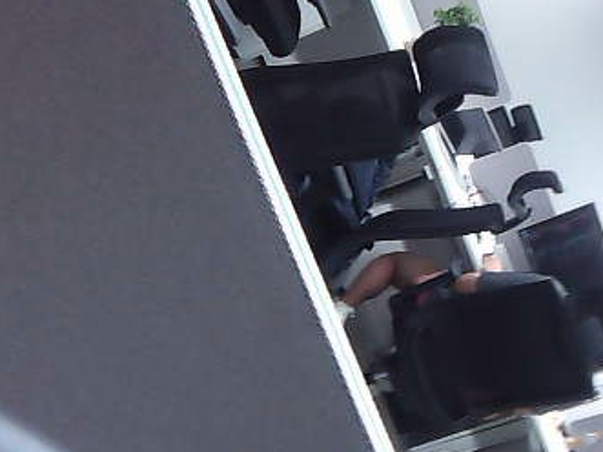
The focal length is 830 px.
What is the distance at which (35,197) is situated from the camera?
0.34 metres

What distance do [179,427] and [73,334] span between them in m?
0.06

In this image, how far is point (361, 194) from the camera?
2447 millimetres

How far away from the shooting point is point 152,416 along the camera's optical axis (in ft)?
1.12

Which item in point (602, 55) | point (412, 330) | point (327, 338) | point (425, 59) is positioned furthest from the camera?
point (602, 55)

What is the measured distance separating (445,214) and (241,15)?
2.958 feet

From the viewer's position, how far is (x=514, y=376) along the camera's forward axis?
9.371 feet

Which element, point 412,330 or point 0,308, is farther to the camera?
point 412,330

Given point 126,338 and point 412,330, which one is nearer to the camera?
point 126,338

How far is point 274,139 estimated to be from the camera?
1541 mm

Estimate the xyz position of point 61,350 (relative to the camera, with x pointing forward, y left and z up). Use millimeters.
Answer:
(347, 96, -50)

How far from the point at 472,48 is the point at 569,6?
9.967ft

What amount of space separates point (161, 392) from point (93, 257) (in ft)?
0.20

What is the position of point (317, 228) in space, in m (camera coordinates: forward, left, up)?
(2.371, -0.047, -0.008)

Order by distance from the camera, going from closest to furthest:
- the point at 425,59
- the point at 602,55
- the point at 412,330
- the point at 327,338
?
1. the point at 327,338
2. the point at 425,59
3. the point at 412,330
4. the point at 602,55

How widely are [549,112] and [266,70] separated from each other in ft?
9.41

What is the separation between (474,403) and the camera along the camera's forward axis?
2916 millimetres

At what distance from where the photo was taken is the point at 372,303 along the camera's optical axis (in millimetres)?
3302

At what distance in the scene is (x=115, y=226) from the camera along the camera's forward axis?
0.33 metres

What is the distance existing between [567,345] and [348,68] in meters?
1.62

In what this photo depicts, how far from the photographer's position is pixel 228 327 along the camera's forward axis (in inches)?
12.95

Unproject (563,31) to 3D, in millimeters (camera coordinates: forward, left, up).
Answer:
(4181, -1355, 1006)
